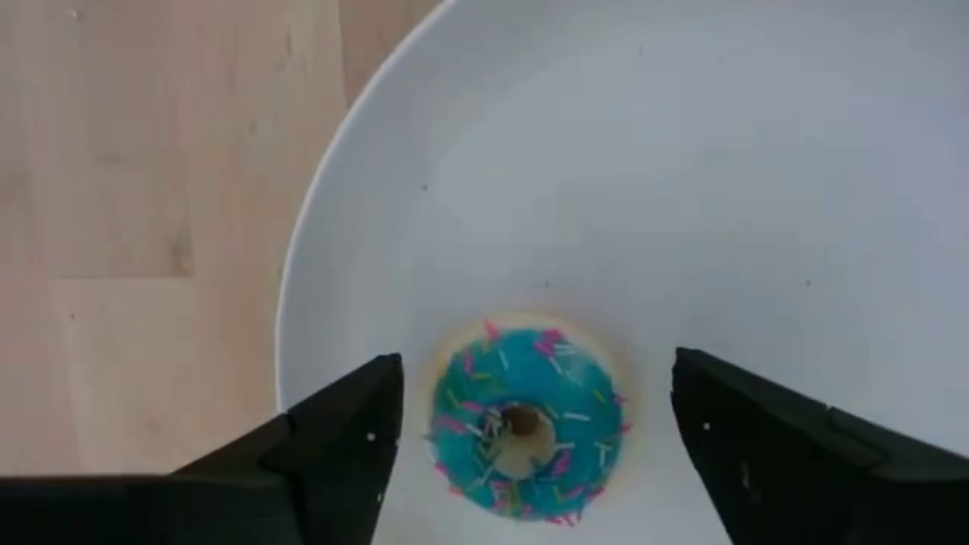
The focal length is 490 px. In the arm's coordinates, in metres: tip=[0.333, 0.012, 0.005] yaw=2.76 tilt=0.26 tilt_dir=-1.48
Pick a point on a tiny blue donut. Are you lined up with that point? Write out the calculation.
Tiny blue donut: at (521, 424)
Spot straight below the gripper: (533, 362)
Offset right in the picture ≈ -0.002 m
Offset up in the picture ≈ -0.012 m
Picture right, in the arm's axes = (cos(yaw), sin(yaw)) = (cos(2.76), sin(2.76)) = (-0.928, 0.372)
Picture up, in the arm's axes = (-sin(yaw), cos(yaw)) = (-0.372, -0.928)
Move = offset right × picture right + offset up × picture up = -0.002 × (-0.928, 0.372) + (-0.012) × (-0.372, -0.928) = (0.006, 0.010) m
Target = tip + move = (0.333, 0.012) + (0.006, 0.010) = (0.339, 0.022) m
Distance to move = √(0.006² + 0.010²) = 0.012 m
Lined up (within 0.02 m)? 0.012 < 0.02, so yes
